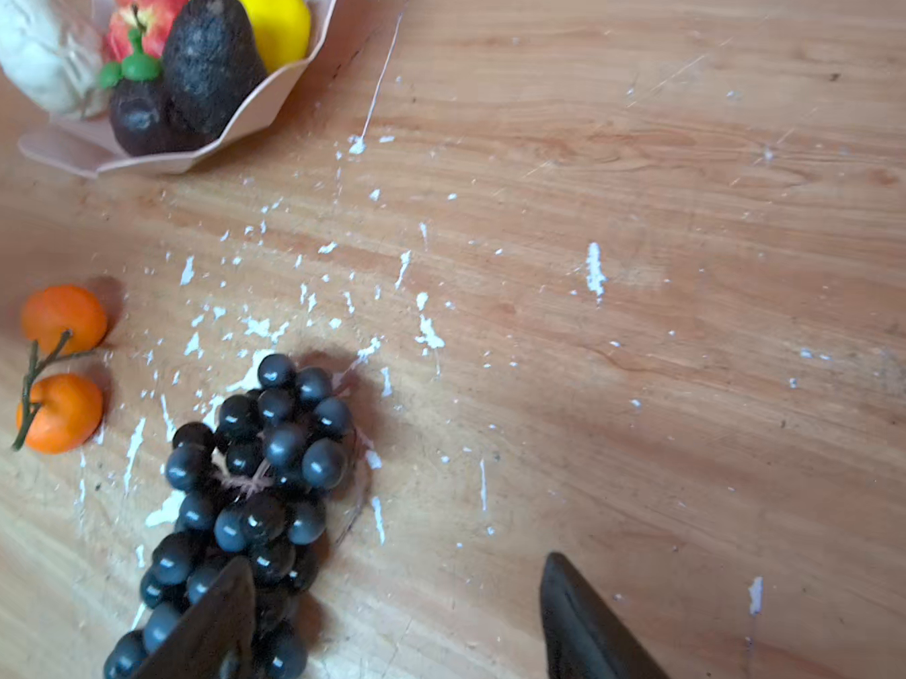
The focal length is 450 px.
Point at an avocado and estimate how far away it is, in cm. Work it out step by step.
Location: (214, 70)
Endpoints: (174, 105), (246, 15)
Span in pixels = sqrt((246 - 174)^2 + (105 - 15)^2) = 115 px
Real span ≈ 6.4 cm
Depth = focal length * real span / span in pixels = 450 * 6.4 / 115 = 25.0 cm
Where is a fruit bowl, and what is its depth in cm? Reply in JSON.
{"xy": [74, 146], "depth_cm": 32.2}
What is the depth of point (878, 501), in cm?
17.1
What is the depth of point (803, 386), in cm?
19.1
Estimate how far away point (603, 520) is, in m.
0.191
